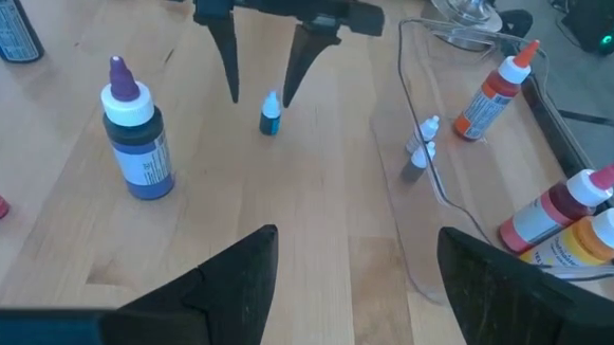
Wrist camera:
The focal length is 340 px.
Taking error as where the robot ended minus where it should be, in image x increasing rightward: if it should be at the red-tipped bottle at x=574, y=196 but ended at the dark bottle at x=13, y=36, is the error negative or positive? Negative
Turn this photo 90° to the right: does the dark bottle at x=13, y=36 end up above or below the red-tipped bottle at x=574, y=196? Above
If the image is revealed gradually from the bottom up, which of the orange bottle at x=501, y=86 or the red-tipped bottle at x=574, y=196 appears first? The red-tipped bottle
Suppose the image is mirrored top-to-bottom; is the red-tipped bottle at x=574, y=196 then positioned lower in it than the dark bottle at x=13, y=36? No
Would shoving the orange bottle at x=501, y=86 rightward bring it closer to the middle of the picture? No
